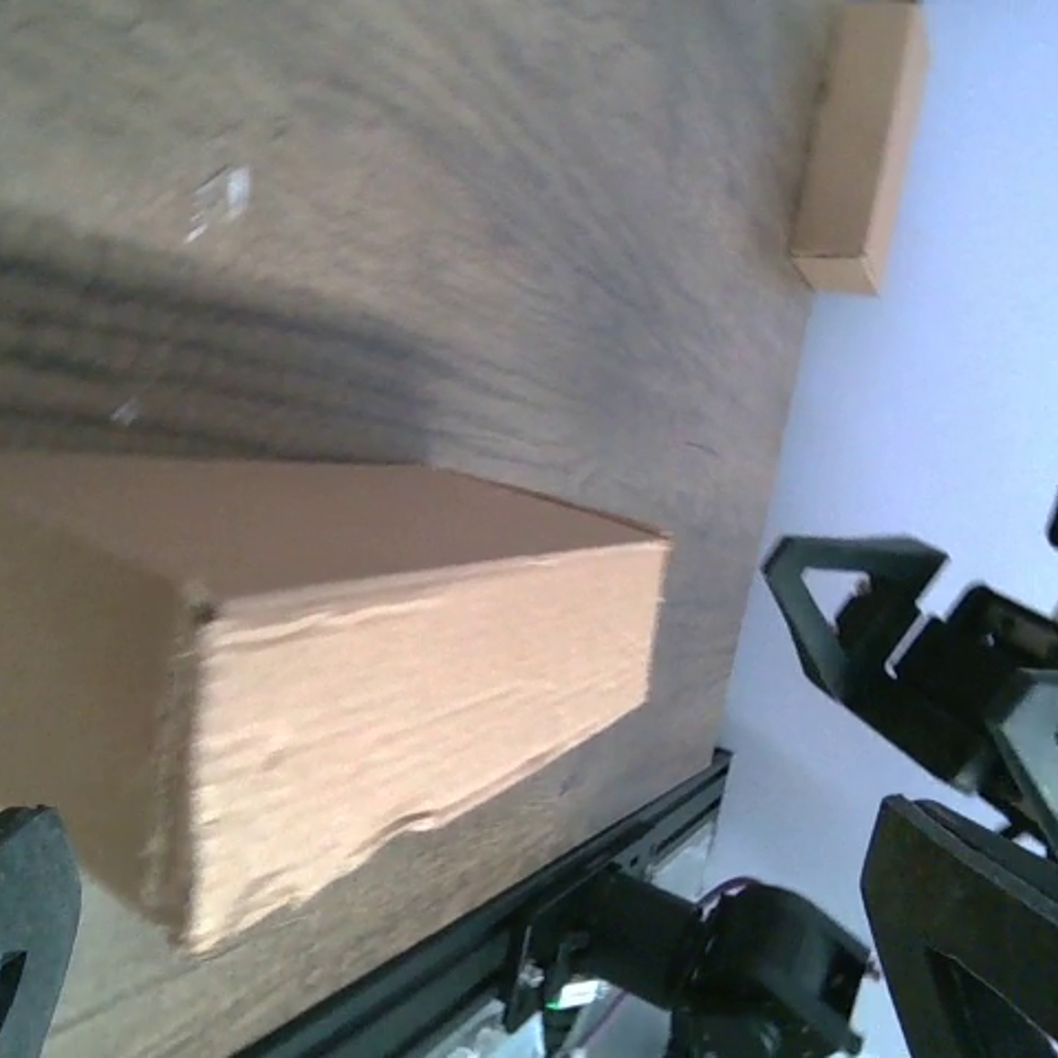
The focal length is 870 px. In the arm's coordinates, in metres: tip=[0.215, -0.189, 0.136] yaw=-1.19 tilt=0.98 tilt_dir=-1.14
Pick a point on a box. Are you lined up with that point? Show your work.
Box: pixel (258, 671)
Spot straight below the gripper: (189, 717)
Offset right in the picture ≈ 0.008 m
Offset up in the picture ≈ 0.004 m
Picture right, in the arm's axes = (cos(yaw), sin(yaw)) = (cos(-1.19), sin(-1.19)) = (0.372, -0.928)
Picture up, in the arm's axes = (-sin(yaw), cos(yaw)) = (0.928, 0.372)
Move = offset right × picture right + offset up × picture up = 0.008 × (0.372, -0.928) + 0.004 × (0.928, 0.372) = (0.007, -0.006) m
Target = tip + move = (0.215, -0.189) + (0.007, -0.006) = (0.222, -0.195) m
Length of the move = √(0.007² + (-0.006)²) = 0.009 m
Lined up (within 0.02 m)? 0.009 < 0.02, so yes
